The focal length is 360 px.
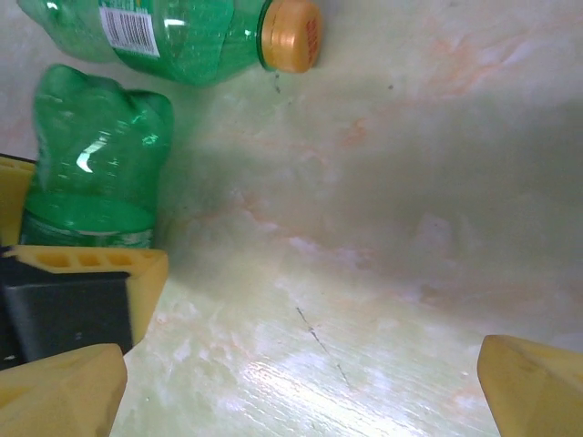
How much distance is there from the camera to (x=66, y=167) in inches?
6.06

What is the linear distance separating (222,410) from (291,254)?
0.291ft

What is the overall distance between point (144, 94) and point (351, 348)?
157 mm

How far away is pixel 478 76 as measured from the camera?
0.142m

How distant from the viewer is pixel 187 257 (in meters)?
0.199

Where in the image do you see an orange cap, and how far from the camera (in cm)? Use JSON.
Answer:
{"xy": [290, 35], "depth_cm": 14.5}

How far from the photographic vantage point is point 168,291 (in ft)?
0.665

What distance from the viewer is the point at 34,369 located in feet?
0.250

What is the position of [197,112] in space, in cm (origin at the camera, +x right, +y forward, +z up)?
(-5.6, 20.5, 6.2)

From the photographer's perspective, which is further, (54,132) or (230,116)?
(230,116)

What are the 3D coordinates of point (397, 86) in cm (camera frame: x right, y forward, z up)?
(4.6, 15.6, 5.9)

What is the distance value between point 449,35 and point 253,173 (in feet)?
0.355

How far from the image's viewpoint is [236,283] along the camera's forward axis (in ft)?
0.602

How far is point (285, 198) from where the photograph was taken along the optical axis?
0.176 m

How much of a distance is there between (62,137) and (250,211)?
0.090 metres

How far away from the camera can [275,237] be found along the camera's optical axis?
0.578 feet

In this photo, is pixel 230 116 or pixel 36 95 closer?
pixel 36 95
